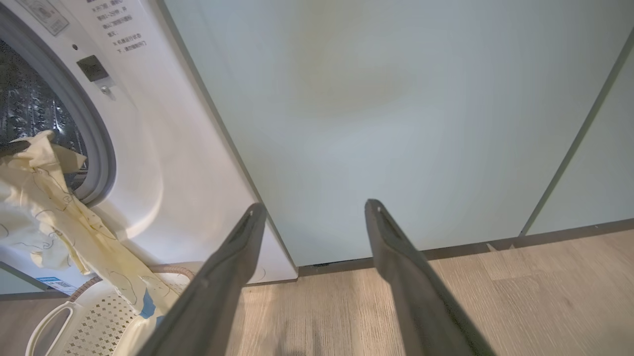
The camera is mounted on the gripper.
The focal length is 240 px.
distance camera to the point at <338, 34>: 0.210 m
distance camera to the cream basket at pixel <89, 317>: 0.467 m
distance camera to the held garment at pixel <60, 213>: 0.319 m
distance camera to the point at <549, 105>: 0.260 m
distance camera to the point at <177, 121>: 0.258 m
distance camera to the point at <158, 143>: 0.276 m
